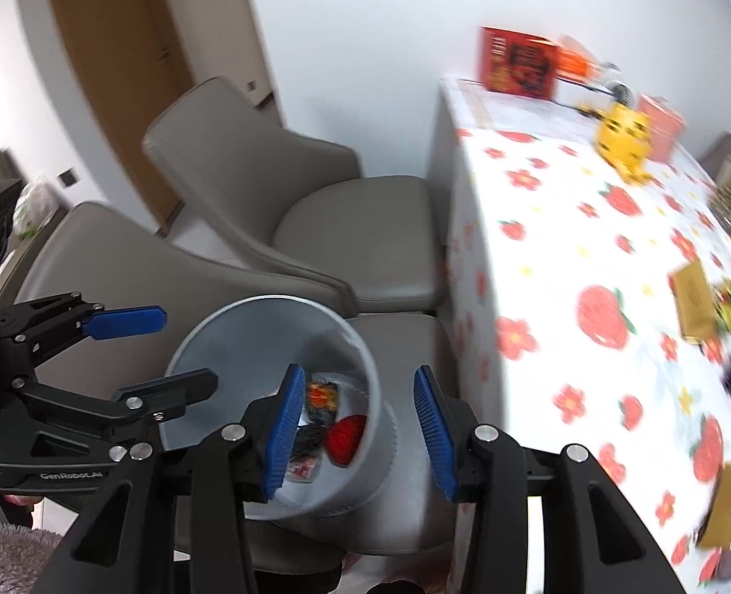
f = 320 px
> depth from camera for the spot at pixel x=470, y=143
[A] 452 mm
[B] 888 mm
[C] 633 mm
[A] 452 mm
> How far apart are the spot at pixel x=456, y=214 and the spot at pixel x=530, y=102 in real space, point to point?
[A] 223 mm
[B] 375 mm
[B] 375 mm
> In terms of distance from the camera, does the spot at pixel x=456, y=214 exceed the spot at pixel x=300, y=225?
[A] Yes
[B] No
[B] No
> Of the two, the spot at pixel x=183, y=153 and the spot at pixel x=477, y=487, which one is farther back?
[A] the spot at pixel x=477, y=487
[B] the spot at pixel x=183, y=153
[B] the spot at pixel x=183, y=153
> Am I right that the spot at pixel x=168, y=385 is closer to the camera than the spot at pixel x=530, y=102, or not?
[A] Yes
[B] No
[A] Yes
